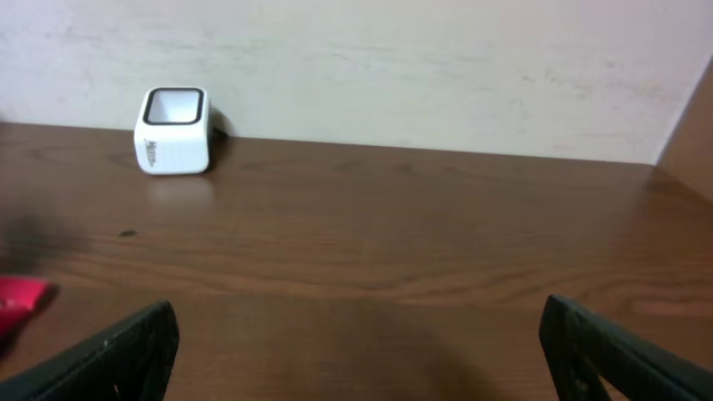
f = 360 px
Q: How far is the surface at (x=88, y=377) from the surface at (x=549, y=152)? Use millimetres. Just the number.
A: 680
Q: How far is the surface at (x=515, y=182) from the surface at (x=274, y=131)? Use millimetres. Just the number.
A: 384
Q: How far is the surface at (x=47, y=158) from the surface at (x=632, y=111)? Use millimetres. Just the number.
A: 882
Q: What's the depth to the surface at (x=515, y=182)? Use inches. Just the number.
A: 21.2
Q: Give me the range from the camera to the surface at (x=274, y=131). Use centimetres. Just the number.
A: 59.2
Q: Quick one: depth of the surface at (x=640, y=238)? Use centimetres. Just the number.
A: 43.3
